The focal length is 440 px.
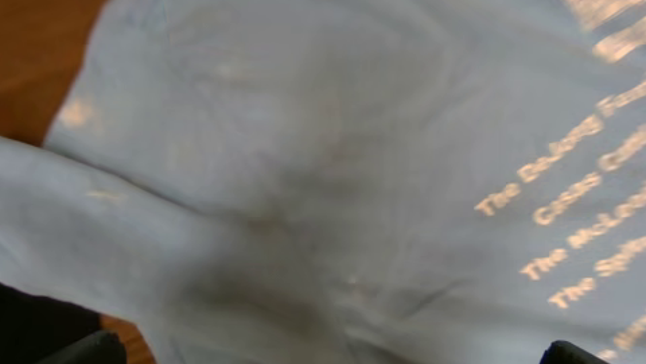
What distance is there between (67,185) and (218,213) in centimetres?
8.3

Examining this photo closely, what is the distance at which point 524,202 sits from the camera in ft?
0.695

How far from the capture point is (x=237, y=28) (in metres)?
0.226

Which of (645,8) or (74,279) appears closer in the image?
(645,8)

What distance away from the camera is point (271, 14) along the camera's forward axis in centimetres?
22.4

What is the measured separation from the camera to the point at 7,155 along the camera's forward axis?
23.1 centimetres

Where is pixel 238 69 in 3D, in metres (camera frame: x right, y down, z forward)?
(-0.043, -0.057, 0.227)

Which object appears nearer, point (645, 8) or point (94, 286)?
point (645, 8)

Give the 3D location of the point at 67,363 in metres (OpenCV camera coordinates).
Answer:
(-0.045, 0.032, 0.076)

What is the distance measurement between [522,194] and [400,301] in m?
0.081

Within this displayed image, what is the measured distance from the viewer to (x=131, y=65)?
0.234 meters

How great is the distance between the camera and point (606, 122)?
8.13 inches

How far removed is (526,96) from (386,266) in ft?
0.354

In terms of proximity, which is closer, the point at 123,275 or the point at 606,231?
the point at 606,231

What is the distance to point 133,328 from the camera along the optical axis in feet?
0.780

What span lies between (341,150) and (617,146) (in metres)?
0.134

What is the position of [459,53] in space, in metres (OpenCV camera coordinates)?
(0.067, -0.063, 0.214)

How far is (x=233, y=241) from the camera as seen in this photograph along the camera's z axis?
0.753 feet

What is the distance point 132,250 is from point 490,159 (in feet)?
0.631

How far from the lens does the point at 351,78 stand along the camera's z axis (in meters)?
0.220

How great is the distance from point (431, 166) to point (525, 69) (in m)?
0.065
